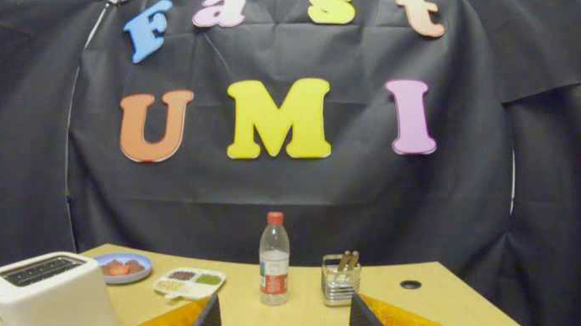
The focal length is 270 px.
Say the depth of the red cap seen at (275, 219). Give it in inches.
Around 21.1 inches.
Say the depth of the spot at (224, 115). Give it in inches.
Somewhere near 37.2 inches.
What's the camera-distance offset of the spot at (168, 123) beyond the white compartment dish seen at (189, 282)? Give it in inches.
14.1 inches more distance.
What's the depth to the spot at (100, 18)? Give it in inches.
Looks like 35.7 inches.
